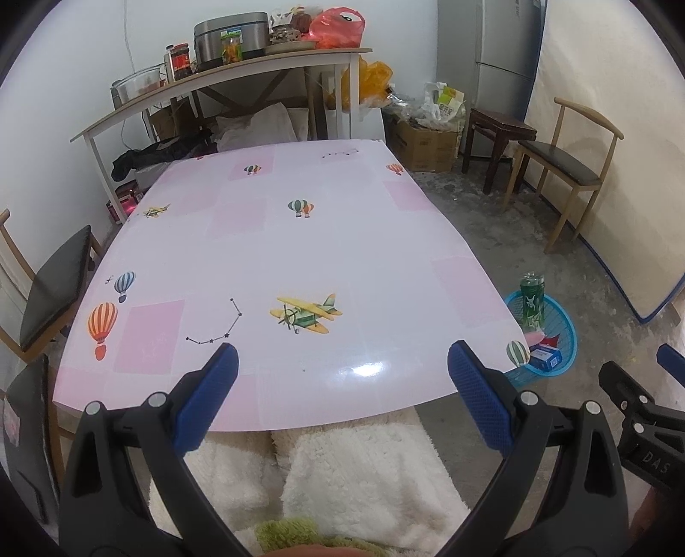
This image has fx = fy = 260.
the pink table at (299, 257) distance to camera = 0.31 meters.
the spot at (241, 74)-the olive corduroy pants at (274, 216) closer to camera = Not visible.
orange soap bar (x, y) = Not found.
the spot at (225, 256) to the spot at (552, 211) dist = 1.75 meters.
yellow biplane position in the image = (305, 315)
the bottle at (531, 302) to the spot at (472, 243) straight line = 0.55 meters.
